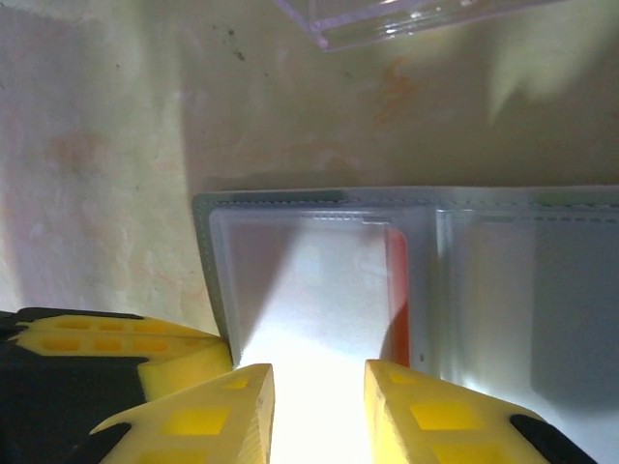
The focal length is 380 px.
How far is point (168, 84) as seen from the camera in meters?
0.130

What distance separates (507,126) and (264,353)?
0.095m

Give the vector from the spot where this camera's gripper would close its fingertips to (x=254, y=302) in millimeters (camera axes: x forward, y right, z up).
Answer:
(26, -20, 15)

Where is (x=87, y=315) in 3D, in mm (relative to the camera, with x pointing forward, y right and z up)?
(137, -82, -30)

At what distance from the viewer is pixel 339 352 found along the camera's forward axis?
10.4cm

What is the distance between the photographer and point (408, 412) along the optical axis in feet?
0.217

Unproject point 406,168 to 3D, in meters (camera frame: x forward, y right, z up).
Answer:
(0.089, 0.022, 0.015)

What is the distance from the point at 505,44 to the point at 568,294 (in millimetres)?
50

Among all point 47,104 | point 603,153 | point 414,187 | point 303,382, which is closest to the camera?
point 603,153

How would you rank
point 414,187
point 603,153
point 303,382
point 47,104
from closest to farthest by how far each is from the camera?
1. point 603,153
2. point 414,187
3. point 303,382
4. point 47,104

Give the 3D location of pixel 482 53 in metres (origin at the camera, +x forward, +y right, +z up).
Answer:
(0.074, 0.034, 0.035)

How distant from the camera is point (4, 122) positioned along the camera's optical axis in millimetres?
226

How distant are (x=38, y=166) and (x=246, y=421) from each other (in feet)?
0.723

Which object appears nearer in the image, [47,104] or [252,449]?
[252,449]

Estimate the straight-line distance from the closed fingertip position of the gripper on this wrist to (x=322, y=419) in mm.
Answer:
30

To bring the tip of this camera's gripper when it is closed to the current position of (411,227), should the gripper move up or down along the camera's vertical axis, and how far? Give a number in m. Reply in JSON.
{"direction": "up", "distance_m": 0.038}

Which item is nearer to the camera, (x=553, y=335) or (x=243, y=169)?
(x=553, y=335)

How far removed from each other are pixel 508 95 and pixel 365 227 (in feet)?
0.130

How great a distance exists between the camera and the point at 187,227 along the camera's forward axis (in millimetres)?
145

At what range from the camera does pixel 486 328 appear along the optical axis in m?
0.081

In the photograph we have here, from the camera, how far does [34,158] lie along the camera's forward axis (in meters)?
0.213

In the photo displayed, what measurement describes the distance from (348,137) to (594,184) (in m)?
0.053

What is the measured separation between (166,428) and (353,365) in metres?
0.053

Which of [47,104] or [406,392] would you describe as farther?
[47,104]

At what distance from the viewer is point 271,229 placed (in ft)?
0.351

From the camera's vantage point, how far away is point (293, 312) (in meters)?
0.110

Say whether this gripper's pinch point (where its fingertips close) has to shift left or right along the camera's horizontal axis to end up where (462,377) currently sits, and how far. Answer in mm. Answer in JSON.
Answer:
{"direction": "right", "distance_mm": 33}
